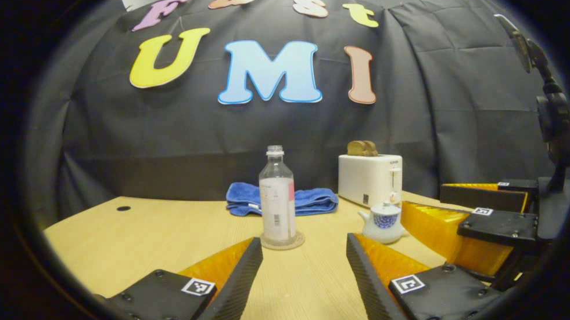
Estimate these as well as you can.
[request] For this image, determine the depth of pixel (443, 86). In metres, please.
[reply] ~0.560 metres
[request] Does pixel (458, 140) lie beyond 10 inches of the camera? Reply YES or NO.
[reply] YES
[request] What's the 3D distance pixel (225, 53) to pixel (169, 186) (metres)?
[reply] ~0.653 metres
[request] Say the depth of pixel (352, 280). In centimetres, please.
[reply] ~21.1 centimetres
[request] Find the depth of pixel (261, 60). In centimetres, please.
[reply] ~63.2 centimetres
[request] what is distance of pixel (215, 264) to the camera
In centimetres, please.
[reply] ~9.4 centimetres
